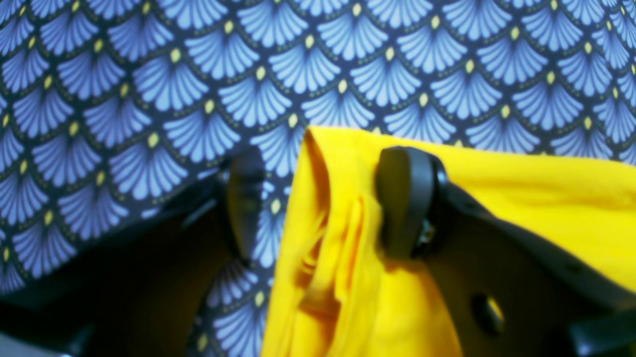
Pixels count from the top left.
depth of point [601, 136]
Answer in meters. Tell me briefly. Point [601, 136] has a depth from the camera of 0.126 meters.
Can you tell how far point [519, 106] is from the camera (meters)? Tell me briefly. From the lens, point [519, 106] is about 0.126 meters away.
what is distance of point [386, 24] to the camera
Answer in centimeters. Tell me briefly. The camera is separated from point [386, 24] by 12.8 centimeters.
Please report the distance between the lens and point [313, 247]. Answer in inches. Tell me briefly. In this image, the depth of point [313, 247] is roughly 3.8 inches.
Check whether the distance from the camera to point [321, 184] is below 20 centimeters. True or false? True
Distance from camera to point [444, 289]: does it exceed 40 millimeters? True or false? True
